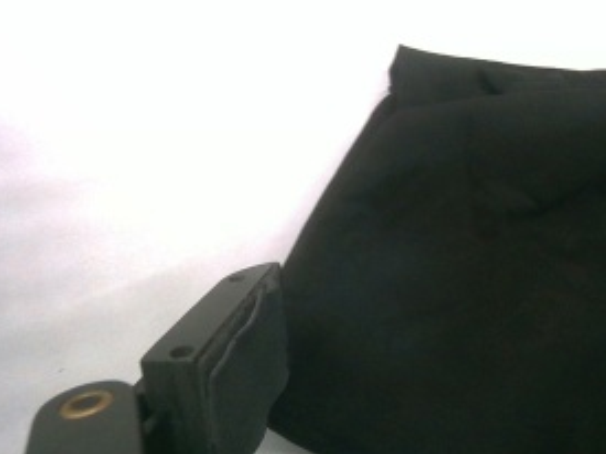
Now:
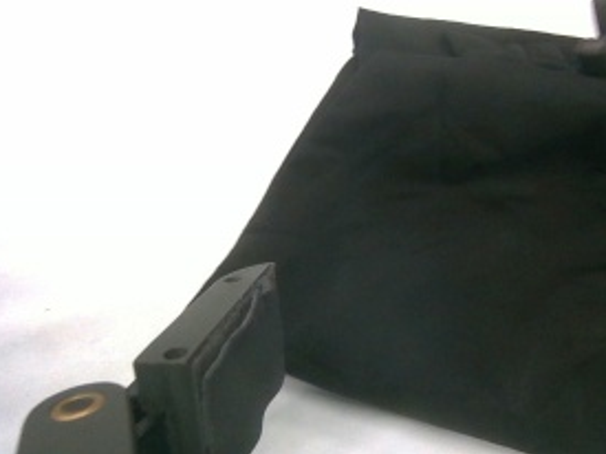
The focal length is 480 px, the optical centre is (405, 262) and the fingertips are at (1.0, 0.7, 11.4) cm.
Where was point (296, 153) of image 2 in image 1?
[321, 210]
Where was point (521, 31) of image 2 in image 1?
[561, 71]
